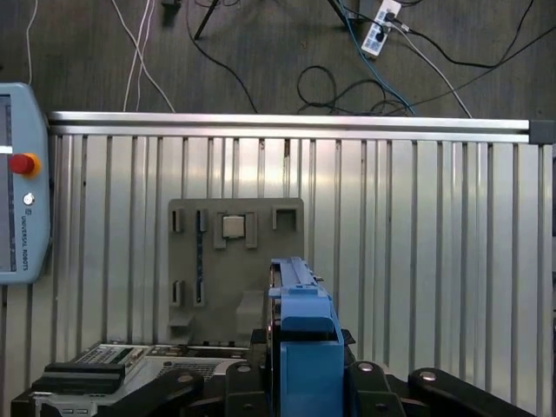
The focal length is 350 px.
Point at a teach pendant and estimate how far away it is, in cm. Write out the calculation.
Location: (17, 209)
Opposite edges: (25, 83), (25, 282)
Apparent size = 282 - 83 = 199 px
Physical size: about 29.4 cm
Distance = focal length * physical size / apparent size = 350 * 29.4 / 199 = 51.7 cm
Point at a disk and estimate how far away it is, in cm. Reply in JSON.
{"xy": [300, 304], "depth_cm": 12.9}
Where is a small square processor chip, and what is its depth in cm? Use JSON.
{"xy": [233, 226], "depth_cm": 52.0}
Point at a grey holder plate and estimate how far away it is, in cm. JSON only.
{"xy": [218, 278], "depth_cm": 52.6}
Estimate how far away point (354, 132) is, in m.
0.540
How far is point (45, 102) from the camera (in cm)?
140.5
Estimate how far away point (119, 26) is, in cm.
140.8
